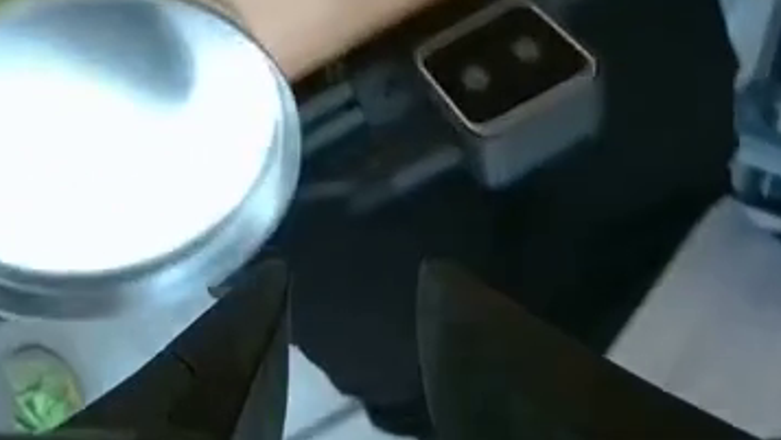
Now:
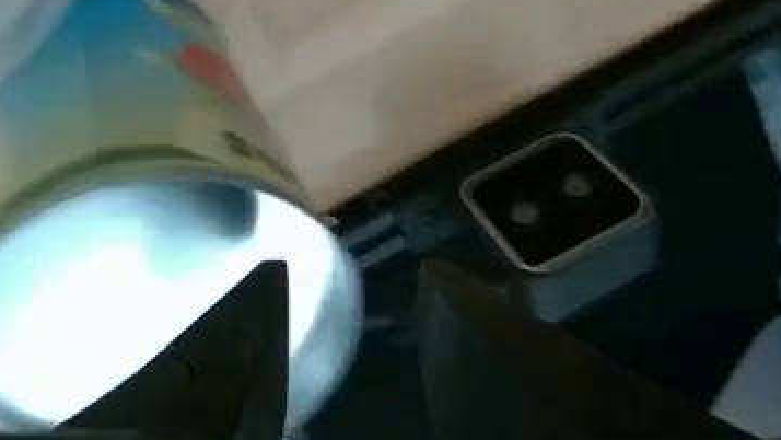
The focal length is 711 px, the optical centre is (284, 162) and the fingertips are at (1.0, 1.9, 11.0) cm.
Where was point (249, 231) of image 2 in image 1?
[188, 65]
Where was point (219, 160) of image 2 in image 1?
out of view
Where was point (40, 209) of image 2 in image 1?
out of view
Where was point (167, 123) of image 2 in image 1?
out of view
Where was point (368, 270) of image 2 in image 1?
[325, 146]
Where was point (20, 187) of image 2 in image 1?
out of view
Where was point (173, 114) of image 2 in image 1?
out of view
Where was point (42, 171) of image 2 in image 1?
out of view
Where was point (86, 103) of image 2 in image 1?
out of view
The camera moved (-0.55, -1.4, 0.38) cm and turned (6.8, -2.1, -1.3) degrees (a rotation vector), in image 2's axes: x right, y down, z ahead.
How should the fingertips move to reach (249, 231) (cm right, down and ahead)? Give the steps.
Same point in image 1: (188, 65)
Lens distortion: small
With the camera's turn undone = (188, 65) rotated by (-6.8, 2.1, 1.3) degrees = (216, 148)
Shift in y = 148 - 231 = -83 px
Pixels from centre = 148 - 162 = -14 px
Depth = (focal length * move down - pixels from centre * move ahead) / shift = (711 * (-1.4) - (-14) * 0.38) / (-83) = (-995.4 - (-5.32)) / (-83) = -990.08 / (-83) = 11.9 cm
Right of the camera = (x - centre x) * depth / focal length = (249 - 284) * 11.9 / 711 = -0.6 cm
Down from the camera = (y - centre y) * depth / focal length = (231 - 162) * 11.9 / 711 = 1.2 cm
Offset = (right, down, depth) - fingertips = (-0.6, 1.2, 11.9) - (1.0, 1.9, 11.0) = (-1.6, -0.7, 0.9) cm
Is that point where the fingertips would close? maybe
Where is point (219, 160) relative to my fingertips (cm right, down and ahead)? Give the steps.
Same point in image 1: out of view, so can't triangulate
Depth: about 10.8 cm
Right of the camera = (x - centre x) * depth / focal length = (219 - 284) * 10.8 / 711 = -1.0 cm
Down from the camera = (y - centre y) * depth / focal length = (160 - 162) * 10.8 / 711 = 0.0 cm
Offset = (right, down, depth) - fingertips = (-1.0, 0.0, 10.8) - (1.0, 1.9, 11.0) = (-2.0, -1.9, -0.2) cm
Is that point where the fingertips would close? no
